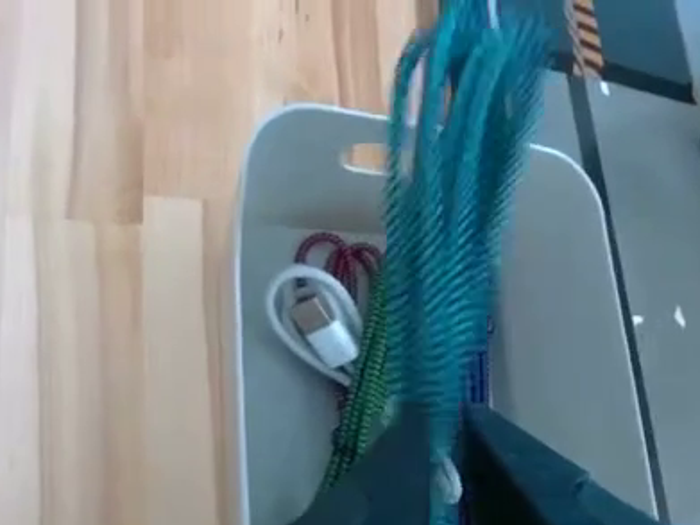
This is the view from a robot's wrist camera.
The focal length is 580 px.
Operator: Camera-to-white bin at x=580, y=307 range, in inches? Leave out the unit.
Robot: 9.0
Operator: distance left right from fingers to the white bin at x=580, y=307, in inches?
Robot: right: 2.4
